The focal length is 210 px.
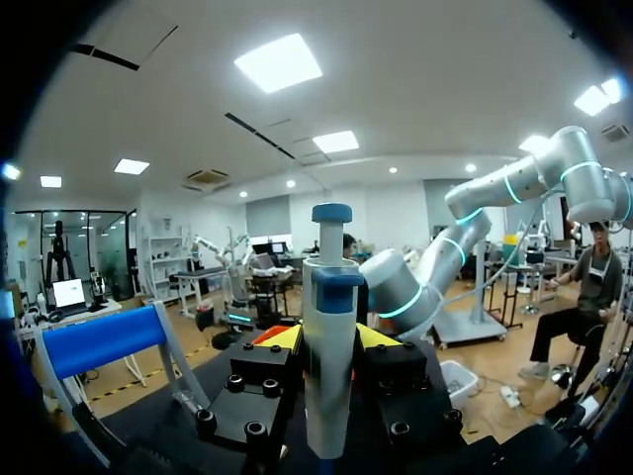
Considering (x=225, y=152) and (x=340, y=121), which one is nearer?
(x=340, y=121)

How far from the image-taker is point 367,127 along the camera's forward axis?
2.532 m

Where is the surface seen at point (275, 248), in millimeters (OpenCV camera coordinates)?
(-1459, 31, 5872)

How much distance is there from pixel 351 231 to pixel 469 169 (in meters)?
3.402

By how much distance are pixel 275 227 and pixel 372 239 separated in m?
2.793

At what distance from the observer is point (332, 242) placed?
0.086m

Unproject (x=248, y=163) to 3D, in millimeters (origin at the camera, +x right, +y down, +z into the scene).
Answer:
(-1424, -1535, 3436)

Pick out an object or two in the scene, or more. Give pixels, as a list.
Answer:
- pipette (326, 287)

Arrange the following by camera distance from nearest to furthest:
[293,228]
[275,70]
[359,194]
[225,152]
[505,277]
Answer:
[275,70] < [225,152] < [505,277] < [359,194] < [293,228]

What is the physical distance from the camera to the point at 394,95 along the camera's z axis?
176.9cm

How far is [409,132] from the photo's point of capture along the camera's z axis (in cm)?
262.7

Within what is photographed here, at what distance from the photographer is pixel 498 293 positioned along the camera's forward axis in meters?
2.828

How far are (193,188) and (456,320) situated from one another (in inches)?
213.18

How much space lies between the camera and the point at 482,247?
1.832m

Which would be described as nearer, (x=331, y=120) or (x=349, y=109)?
(x=349, y=109)

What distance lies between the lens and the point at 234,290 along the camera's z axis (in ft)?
9.157

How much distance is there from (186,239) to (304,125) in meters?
3.868

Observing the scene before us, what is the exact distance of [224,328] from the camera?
2.563 meters
